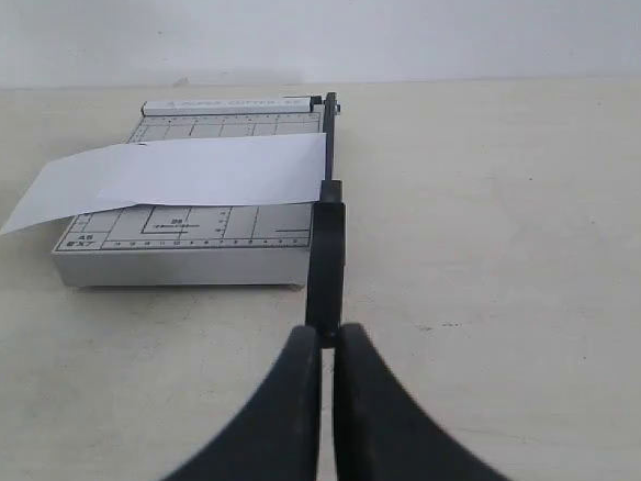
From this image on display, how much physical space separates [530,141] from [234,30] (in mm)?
357

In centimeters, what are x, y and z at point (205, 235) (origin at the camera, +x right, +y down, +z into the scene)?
(-8.0, -0.4, 37.7)

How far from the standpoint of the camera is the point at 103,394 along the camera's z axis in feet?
1.070

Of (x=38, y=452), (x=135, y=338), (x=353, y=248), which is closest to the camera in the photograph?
(x=38, y=452)

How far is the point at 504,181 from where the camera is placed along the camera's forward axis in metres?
0.475

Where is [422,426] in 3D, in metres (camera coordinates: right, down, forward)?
(0.015, 0.027, 0.079)

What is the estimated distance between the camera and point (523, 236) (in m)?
0.415

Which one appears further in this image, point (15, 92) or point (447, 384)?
point (15, 92)

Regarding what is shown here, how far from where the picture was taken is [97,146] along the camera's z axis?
0.568m

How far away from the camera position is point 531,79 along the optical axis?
2.102 feet

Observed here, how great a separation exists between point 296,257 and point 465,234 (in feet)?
0.468

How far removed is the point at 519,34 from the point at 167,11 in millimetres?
405

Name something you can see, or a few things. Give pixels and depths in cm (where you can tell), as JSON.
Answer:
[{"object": "handle", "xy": [326, 259]}, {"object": "trimmer board", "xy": [178, 266], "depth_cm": 37.4}, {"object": "paper", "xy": [178, 174], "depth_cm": 43.9}]

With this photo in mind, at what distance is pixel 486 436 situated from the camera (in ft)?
0.956

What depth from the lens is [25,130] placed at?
60.8 centimetres

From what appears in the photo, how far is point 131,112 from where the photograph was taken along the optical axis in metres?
0.629

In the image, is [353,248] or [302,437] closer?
[302,437]

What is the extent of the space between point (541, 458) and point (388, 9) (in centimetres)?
49.1
